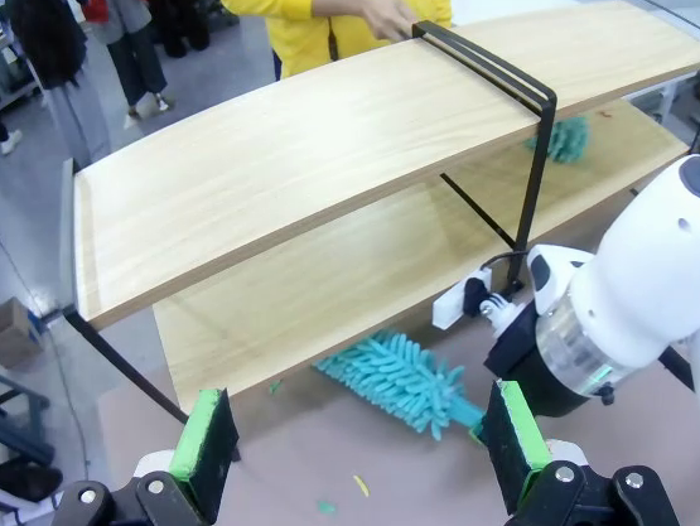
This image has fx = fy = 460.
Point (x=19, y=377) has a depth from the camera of 1676 millimetres.
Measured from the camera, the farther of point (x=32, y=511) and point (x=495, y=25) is point (x=32, y=511).
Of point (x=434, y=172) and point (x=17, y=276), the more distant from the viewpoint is point (x=17, y=276).
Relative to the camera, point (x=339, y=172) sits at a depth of 339 millimetres.
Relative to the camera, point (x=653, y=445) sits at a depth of 475 millimetres.
